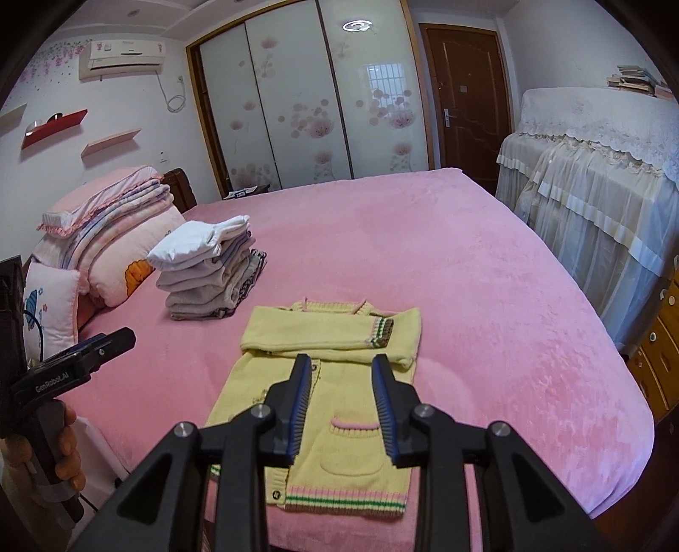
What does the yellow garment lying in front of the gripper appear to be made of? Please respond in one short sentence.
The yellow garment appears to be made of knitted yarn.
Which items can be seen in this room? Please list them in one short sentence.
The view includes a bed, a yellow cardigan, a stack of folded clothes, pillows, wall shelves, an air conditioner, sliding panels, a door and a gripper.
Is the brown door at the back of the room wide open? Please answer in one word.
No
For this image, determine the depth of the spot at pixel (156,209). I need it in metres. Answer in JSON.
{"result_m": 0.968}
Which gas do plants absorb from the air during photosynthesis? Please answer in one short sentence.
Plants absorb carbon dioxide during photosynthesis.
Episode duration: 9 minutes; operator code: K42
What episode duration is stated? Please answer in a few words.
9 minutes
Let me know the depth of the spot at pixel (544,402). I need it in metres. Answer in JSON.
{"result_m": 0.272}
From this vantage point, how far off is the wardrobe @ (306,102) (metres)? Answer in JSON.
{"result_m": 1.845}
